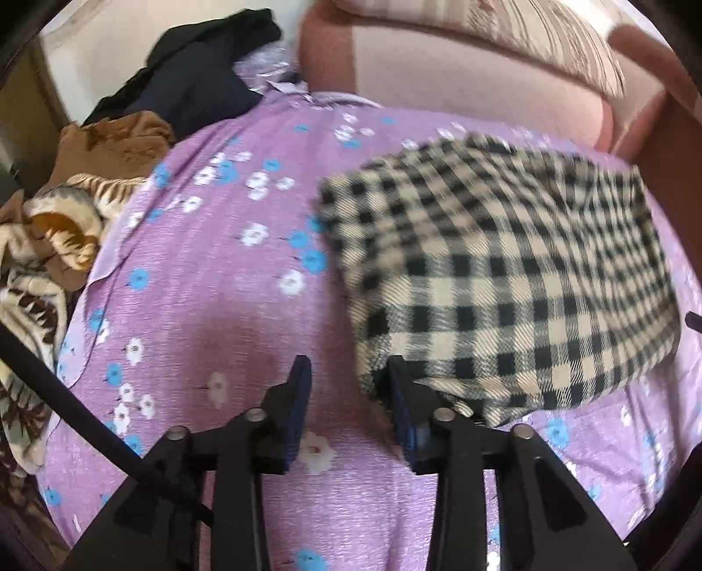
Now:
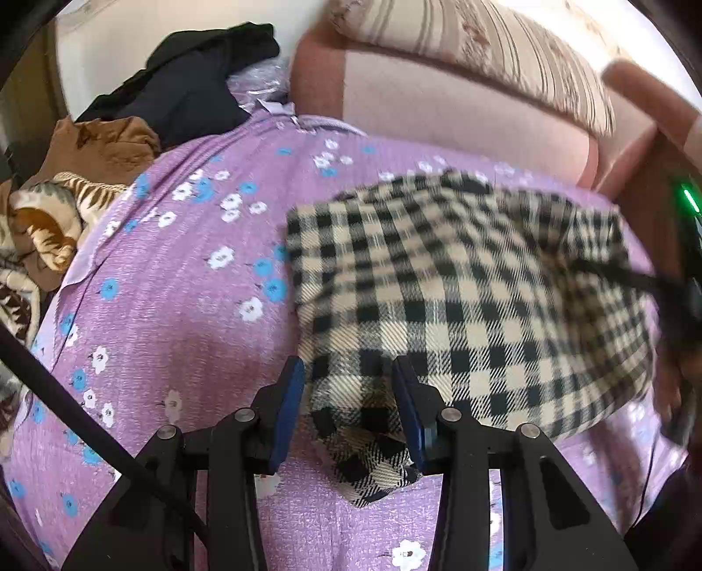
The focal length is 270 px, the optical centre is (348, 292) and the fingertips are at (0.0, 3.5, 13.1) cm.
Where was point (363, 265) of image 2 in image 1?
[404, 226]
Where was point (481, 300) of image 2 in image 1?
[522, 255]
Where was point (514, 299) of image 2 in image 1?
[552, 254]
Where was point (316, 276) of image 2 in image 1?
[358, 242]
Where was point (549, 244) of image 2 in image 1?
[576, 203]
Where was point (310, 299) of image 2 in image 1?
[355, 263]
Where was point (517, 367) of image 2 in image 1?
[559, 321]
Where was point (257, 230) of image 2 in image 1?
[287, 205]
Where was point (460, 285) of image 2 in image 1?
[501, 239]
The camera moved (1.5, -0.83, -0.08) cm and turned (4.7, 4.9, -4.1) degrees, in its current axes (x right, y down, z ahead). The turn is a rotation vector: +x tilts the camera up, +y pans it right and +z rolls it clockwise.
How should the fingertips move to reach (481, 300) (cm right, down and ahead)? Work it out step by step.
In image 1: (522, 255)
Lens distortion: too large to triangulate
Depth by eye ≈ 15.8 cm
Right of the camera ≈ 8.5 cm
Down from the camera ≈ 0.5 cm
Offset = (right, down, depth) - fingertips = (8.5, 0.5, 15.8) - (0.0, 3.5, 13.1) = (8.5, -3.0, 2.7) cm
Would closing now pinch that exact spot? no
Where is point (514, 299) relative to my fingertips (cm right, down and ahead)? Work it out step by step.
In image 1: (552, 254)
Lens distortion: too large to triangulate
Depth by eye ≈ 16.3 cm
Right of the camera ≈ 11.6 cm
Down from the camera ≈ 0.5 cm
Offset = (right, down, depth) - fingertips = (11.6, 0.5, 16.3) - (0.0, 3.5, 13.1) = (11.6, -3.0, 3.2) cm
Would closing now pinch that exact spot? no
